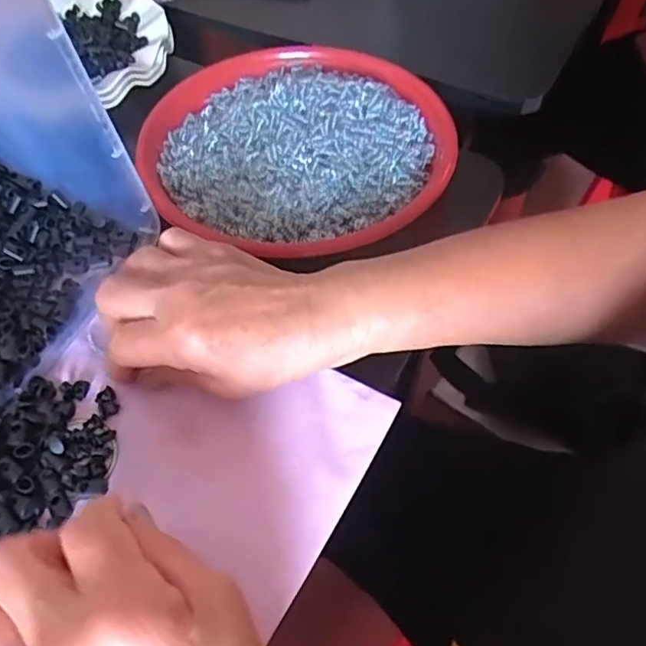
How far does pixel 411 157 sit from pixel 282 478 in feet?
0.856

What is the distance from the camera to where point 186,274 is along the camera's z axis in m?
0.313

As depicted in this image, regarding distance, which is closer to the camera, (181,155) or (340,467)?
(340,467)

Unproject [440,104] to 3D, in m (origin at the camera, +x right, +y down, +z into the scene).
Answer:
(0.091, -0.170, 0.451)

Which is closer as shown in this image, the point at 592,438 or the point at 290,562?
the point at 290,562

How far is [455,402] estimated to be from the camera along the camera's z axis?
64.6 cm

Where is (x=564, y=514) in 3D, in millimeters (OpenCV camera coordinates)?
(217, 172, 537)

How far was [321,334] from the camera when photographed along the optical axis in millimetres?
308

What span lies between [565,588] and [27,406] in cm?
46.2

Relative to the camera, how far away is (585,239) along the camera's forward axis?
334 mm

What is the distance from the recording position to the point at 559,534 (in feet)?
1.755

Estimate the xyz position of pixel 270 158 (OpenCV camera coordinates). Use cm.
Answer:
(-4.0, -12.6, 44.1)

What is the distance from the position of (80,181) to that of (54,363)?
0.427 feet

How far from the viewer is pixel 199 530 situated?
0.971ft

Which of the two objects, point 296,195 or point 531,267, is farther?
point 296,195

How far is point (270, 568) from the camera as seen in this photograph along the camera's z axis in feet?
0.950

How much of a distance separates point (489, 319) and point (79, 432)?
24.2 cm

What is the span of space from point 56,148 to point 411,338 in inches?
10.44

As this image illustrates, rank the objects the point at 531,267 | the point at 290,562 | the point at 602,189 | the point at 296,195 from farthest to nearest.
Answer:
the point at 602,189, the point at 296,195, the point at 531,267, the point at 290,562

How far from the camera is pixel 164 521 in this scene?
0.296 m

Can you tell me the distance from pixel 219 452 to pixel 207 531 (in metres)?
0.042

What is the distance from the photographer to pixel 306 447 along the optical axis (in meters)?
0.326

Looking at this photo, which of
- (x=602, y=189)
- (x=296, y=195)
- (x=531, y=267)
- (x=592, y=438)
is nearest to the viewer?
(x=531, y=267)
